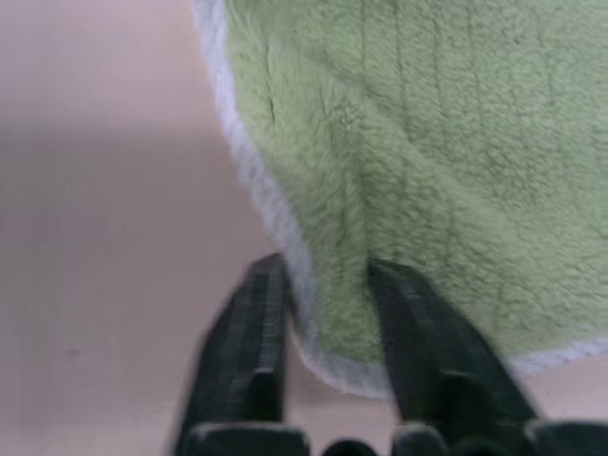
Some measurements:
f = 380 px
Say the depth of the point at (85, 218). Approx. 10 cm.
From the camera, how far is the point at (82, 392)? Approx. 9 cm.
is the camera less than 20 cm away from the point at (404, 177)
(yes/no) Yes.
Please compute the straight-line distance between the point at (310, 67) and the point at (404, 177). Approx. 4 cm.
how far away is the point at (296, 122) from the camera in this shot Approx. 10 cm.
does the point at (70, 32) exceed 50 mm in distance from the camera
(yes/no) Yes.
